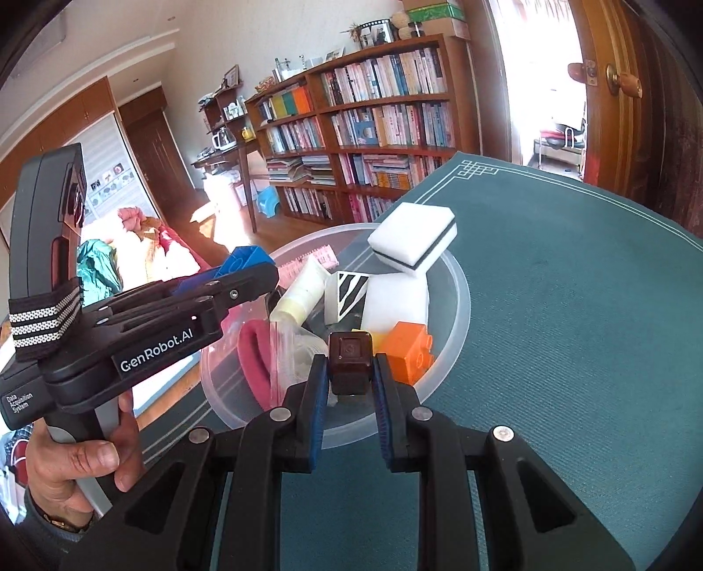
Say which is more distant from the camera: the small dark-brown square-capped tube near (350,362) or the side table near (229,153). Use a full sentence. Seen from the camera, of the small dark-brown square-capped tube near (350,362) and the side table near (229,153) the further one is the side table.
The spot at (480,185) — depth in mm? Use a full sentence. The spot at (480,185) has a depth from the camera of 347 millimetres.
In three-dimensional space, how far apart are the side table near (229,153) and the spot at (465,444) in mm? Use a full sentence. Measured point to point, the side table near (229,153) and the spot at (465,444) are 2342 millimetres apart.
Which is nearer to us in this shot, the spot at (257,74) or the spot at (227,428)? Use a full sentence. Between the spot at (257,74) and the spot at (227,428), the lens is nearest to the spot at (227,428).
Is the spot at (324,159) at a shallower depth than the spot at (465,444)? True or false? false
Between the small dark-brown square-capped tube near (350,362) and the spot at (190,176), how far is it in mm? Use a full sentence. distance from the spot at (190,176) to the small dark-brown square-capped tube near (350,362) is roughly 5183 millimetres
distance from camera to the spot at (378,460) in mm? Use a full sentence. The spot at (378,460) has a depth from the camera of 142 millimetres.
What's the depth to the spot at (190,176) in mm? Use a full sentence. The estimated depth of the spot at (190,176) from the camera is 3921 millimetres.
